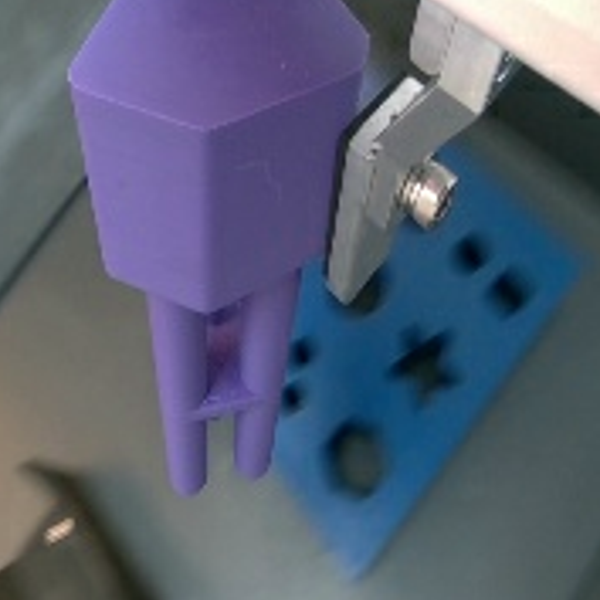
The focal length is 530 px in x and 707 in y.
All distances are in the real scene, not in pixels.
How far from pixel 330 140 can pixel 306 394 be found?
0.942ft

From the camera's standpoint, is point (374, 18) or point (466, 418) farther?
point (374, 18)

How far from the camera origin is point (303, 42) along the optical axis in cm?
10.8

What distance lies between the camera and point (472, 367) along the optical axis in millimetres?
380

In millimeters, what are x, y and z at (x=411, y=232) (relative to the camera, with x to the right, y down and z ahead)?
(84, -39, 410)

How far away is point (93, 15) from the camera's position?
1.636 ft

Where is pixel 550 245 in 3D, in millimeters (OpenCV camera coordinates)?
(177, -29, 393)

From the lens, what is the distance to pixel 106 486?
0.444 m

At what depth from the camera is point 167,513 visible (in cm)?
43.2

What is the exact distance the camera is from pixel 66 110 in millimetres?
501

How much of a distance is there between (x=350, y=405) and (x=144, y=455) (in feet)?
0.610

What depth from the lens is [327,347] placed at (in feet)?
1.300

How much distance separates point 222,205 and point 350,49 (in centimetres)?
3.6

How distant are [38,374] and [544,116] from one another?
470 mm

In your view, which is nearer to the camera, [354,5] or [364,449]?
[364,449]

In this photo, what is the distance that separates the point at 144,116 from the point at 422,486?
1.032 ft

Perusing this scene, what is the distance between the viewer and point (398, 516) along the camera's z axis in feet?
1.188

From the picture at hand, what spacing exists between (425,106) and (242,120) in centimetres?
3.4

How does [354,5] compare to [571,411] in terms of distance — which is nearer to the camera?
[571,411]

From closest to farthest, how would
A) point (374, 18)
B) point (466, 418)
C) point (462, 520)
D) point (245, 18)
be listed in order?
point (245, 18) < point (466, 418) < point (462, 520) < point (374, 18)

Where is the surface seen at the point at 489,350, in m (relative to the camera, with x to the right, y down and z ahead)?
(0.130, 0.026, 0.381)

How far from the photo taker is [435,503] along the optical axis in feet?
1.339

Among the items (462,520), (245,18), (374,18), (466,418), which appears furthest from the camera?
(374,18)
